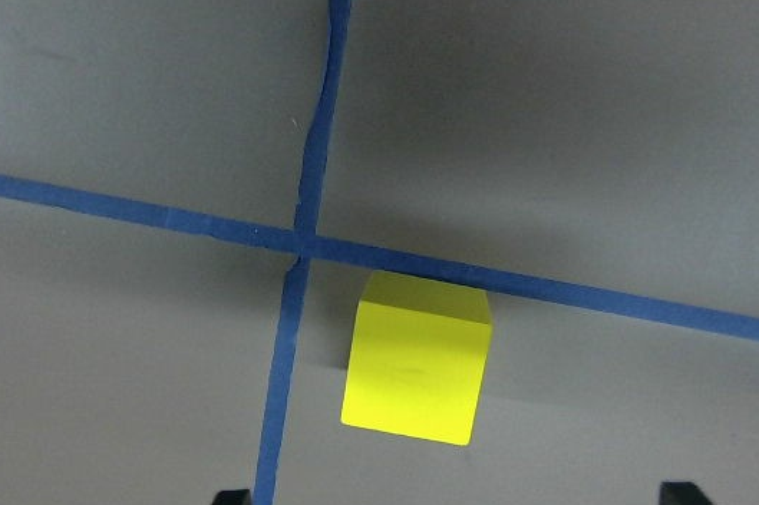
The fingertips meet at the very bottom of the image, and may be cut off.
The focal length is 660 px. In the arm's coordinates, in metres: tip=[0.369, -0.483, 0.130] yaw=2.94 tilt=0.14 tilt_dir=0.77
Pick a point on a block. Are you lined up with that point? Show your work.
Block: pixel (416, 365)
Where the gripper would land: (451, 374)
Gap right in the image ≈ -0.012 m
Gap up in the image ≈ 0.004 m
Image right, in the arm's axes = (cos(yaw), sin(yaw)) = (cos(2.94), sin(2.94)) = (-0.980, 0.200)
Image up, in the arm's axes = (-sin(yaw), cos(yaw)) = (-0.200, -0.980)
Move = gap right × image right + gap up × image up = -0.012 × (-0.980, 0.200) + 0.004 × (-0.200, -0.980) = (0.011, -0.006) m
Target = tip + move = (0.369, -0.483) + (0.011, -0.006) = (0.380, -0.489) m
Distance to move = √(0.011² + (-0.006)²) = 0.013 m
Lined up (within 0.02 m)? 0.013 < 0.02, so yes
